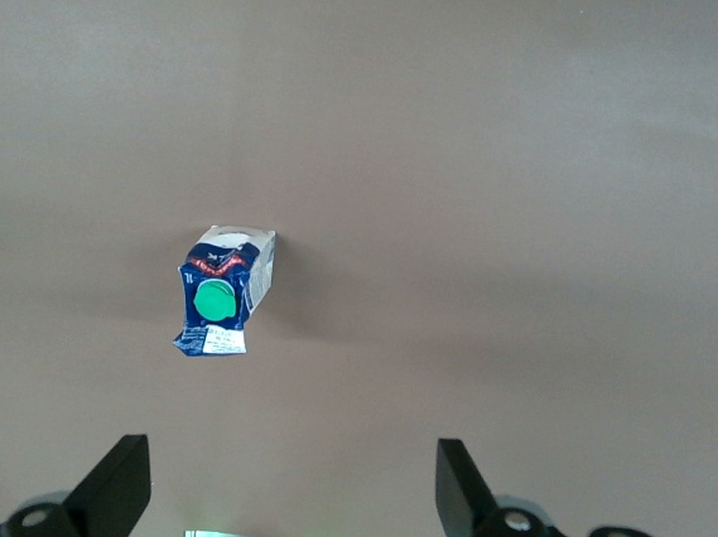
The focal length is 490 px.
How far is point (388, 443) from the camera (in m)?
0.650
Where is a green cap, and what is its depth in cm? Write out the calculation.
Location: (216, 303)
Edges: (193, 300), (235, 300)
Apparent size = 235 − 193 = 42 px
True size ≈ 3.5 cm
Distance from the camera = focal length × true size ÷ apparent size = 490 × 3.5 ÷ 42 = 40.8 cm
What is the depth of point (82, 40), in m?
0.519
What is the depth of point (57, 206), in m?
0.566
